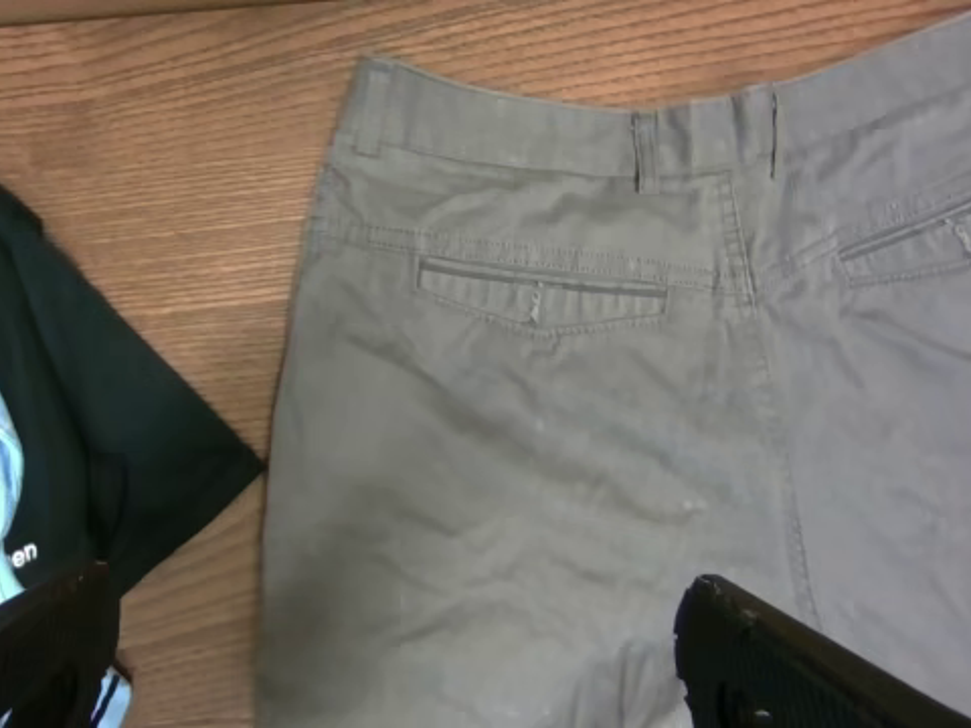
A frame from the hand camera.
Operator: If a marble started at the welt pocket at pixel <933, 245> and rolled straight toward the left edge of the photo, would it cross the photo's centre line?
Robot: Yes.
Operator: If air were blown at the cloth at pixel <668, 360> from the outside inward toward the photo's middle, which way would the cloth at pixel <668, 360> be pushed, left or right?
Robot: Left.
Operator: If this photo were rotated 90 degrees clockwise, would the welt pocket end up nearer the top or bottom?
Robot: Bottom.
Operator: Relative to the cloth at pixel <668, 360>, is the camera's pointing error a rightward one?
Robot: No.
